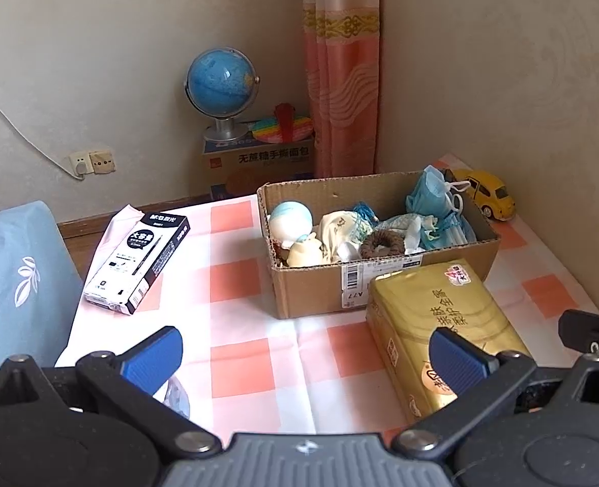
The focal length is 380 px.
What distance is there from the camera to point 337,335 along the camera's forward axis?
344 mm

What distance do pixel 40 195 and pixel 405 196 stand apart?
1.403 metres

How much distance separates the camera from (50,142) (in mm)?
1127

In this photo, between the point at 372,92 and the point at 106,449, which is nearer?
the point at 106,449

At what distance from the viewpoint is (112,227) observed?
0.499 m

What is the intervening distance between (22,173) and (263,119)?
37.84 inches

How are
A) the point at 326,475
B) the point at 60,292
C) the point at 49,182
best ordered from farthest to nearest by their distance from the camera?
the point at 49,182
the point at 60,292
the point at 326,475

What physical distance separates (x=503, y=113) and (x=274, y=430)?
0.491 meters

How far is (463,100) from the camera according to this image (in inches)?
21.71

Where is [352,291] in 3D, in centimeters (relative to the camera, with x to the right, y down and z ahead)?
(4.8, 4.4, 34.2)

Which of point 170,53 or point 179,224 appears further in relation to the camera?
point 170,53

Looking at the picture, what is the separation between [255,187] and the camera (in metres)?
1.158

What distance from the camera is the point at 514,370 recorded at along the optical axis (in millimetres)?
80

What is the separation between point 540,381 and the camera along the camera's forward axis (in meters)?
0.078

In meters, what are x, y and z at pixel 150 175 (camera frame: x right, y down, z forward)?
(-0.550, -0.249, 1.312)

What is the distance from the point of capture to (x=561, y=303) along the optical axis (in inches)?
13.41

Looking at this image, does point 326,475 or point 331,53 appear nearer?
point 326,475

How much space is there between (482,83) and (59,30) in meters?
1.224

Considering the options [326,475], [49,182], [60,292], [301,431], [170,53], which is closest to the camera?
[326,475]

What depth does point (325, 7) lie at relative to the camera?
72.0 cm

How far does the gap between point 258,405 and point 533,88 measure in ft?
1.570

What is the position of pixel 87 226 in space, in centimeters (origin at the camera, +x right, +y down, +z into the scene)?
(-86.0, -6.8, 136.4)

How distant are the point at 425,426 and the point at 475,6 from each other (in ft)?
1.957
